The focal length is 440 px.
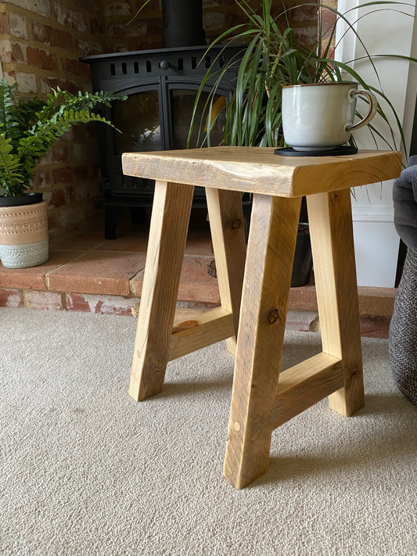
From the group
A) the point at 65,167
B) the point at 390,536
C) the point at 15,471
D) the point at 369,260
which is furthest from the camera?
the point at 65,167

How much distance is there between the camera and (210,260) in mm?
1503

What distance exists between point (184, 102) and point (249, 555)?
142 centimetres

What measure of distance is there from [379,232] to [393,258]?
87 millimetres

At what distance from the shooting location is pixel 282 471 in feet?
2.54

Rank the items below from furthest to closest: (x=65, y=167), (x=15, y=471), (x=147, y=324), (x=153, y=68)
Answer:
1. (x=65, y=167)
2. (x=153, y=68)
3. (x=147, y=324)
4. (x=15, y=471)

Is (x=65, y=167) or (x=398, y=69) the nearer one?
(x=398, y=69)

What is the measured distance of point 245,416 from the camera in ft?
2.38

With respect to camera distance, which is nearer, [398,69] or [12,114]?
[398,69]

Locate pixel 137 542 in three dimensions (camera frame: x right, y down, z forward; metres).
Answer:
(-0.11, 0.39, 0.64)

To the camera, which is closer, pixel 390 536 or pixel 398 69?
pixel 390 536

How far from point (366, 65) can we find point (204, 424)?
958mm

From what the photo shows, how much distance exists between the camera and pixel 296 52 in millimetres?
1043

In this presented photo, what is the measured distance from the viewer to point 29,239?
146cm

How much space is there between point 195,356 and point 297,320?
1.12 ft

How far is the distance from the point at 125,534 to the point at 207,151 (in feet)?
2.24

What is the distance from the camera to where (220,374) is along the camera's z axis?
42.6 inches

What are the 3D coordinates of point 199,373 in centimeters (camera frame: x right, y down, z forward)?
(-2, 24, 109)

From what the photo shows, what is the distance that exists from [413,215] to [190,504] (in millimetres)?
655

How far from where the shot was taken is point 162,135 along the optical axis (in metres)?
1.57

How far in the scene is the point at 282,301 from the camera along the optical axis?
2.30 feet

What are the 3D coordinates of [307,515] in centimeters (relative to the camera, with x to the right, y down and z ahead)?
(16, 37, 69)

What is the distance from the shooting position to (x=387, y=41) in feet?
3.51
